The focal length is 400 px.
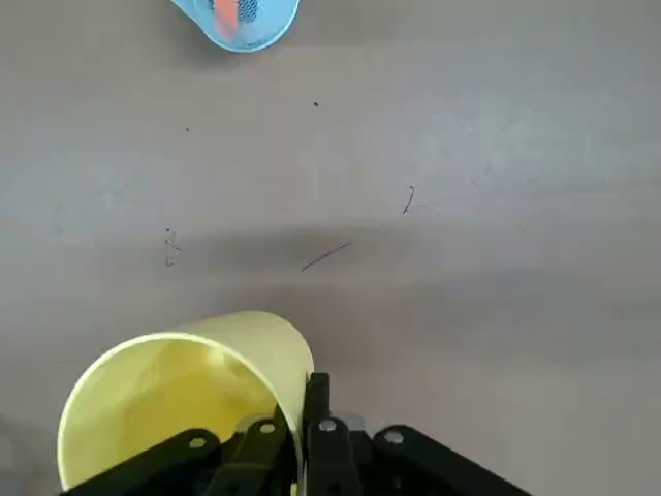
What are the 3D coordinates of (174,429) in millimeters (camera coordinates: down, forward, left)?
(74, 165, 65)

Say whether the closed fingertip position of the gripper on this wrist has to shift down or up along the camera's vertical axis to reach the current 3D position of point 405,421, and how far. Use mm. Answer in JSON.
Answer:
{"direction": "down", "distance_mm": 81}

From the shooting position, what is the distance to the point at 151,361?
6.27 inches

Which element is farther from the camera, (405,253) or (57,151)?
(57,151)

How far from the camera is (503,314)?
0.952ft

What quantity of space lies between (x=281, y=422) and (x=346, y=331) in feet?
0.652

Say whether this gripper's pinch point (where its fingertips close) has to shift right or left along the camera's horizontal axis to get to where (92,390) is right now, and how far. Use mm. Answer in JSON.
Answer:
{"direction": "left", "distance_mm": 71}

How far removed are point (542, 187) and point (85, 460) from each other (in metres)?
0.291

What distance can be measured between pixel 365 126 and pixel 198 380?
0.202m

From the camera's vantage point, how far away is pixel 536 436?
0.979ft

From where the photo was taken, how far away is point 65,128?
12.91 inches

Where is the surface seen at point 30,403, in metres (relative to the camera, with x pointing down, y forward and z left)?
(0.144, 0.372, 0.282)

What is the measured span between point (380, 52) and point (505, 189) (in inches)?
5.12

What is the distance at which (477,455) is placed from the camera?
30.8 cm

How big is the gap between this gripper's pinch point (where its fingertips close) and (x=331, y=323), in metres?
0.158

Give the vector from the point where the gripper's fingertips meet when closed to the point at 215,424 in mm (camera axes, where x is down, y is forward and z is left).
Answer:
(23, 22, 43)

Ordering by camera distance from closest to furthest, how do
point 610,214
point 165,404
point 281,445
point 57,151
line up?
point 281,445, point 165,404, point 610,214, point 57,151

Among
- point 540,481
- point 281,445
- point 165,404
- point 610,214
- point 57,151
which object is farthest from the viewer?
point 57,151

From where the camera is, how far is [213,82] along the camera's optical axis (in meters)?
0.302

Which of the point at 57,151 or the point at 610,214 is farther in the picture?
the point at 57,151

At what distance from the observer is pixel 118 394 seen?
14.6 cm

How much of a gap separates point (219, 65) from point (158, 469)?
285 mm

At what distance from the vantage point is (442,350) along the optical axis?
0.989ft

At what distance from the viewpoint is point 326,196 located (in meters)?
0.300

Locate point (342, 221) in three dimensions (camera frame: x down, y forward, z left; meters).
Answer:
(-0.021, 0.301, -0.008)

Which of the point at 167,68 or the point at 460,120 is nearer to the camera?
the point at 460,120

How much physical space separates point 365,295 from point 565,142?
6.86 inches
